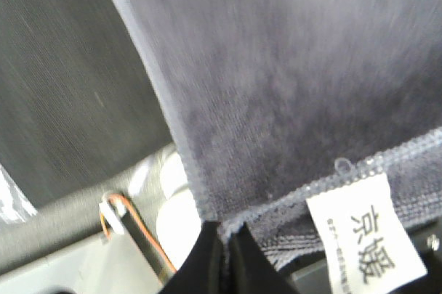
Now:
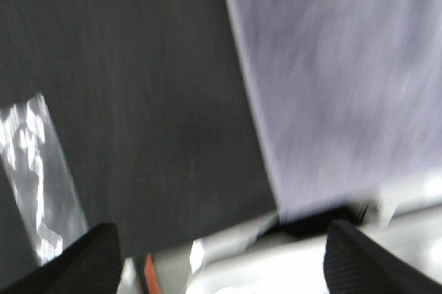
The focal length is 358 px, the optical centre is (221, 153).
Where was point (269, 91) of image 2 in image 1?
out of view
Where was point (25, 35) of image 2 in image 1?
out of view
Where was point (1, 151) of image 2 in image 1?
out of view
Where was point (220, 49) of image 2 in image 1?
out of view
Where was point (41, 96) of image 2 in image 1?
out of view
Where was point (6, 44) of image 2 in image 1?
out of view
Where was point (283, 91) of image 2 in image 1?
out of view
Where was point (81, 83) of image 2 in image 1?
out of view
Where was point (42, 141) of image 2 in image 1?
out of view
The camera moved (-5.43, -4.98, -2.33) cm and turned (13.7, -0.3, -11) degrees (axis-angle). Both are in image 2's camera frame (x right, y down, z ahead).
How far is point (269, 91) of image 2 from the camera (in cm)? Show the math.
Match in image 1: out of view, so can't triangulate
Depth by eye ≈ 26.1 cm
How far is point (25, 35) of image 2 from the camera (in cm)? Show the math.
Match in image 1: out of view, so can't triangulate
Depth by eye ≈ 25.1 cm
